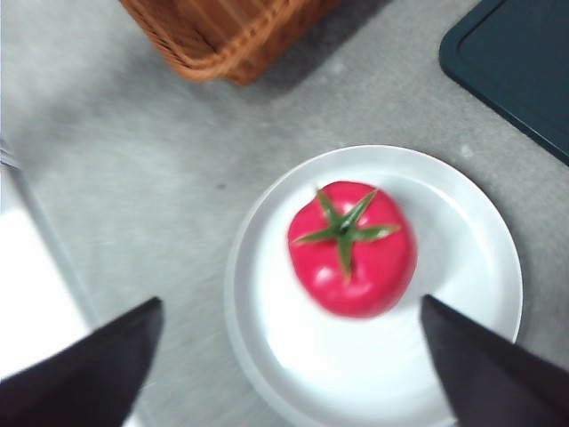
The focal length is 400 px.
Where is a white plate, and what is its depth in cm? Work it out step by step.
Pixel: (329, 369)
Opposite edges: (226, 286), (521, 286)
Apparent size = 521 − 226 = 295 px
Physical size ≈ 18.8 cm
Distance = focal length × physical size / apparent size = 400 × 18.8 / 295 = 25.5 cm
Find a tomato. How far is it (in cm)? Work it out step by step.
Pixel: (352, 248)
Opposite edges: (308, 204), (400, 296)
Apparent size = √((400 − 308)² + (296 − 204)²) = 130 px
Physical size ≈ 7.6 cm
Distance = focal length × physical size / apparent size = 400 × 7.6 / 130 = 23.4 cm
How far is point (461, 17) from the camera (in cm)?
31.0
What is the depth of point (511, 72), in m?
0.282
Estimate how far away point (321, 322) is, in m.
0.274
